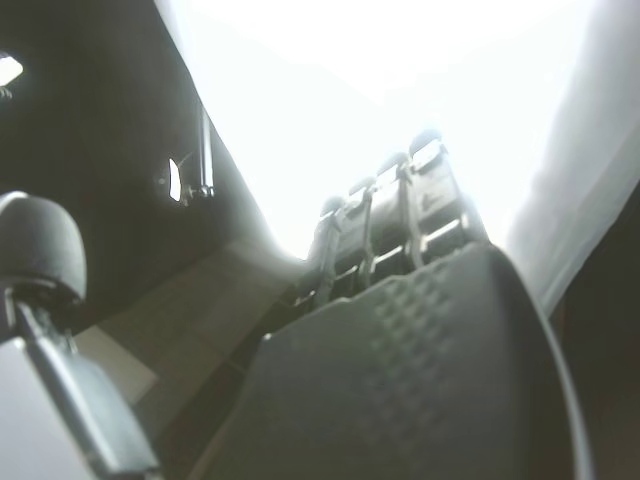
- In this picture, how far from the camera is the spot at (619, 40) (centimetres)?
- 30.4 centimeters
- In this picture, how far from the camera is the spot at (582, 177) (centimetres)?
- 40.1 centimeters
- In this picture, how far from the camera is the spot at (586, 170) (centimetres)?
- 39.3 centimeters
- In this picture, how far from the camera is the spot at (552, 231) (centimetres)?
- 47.0 centimeters
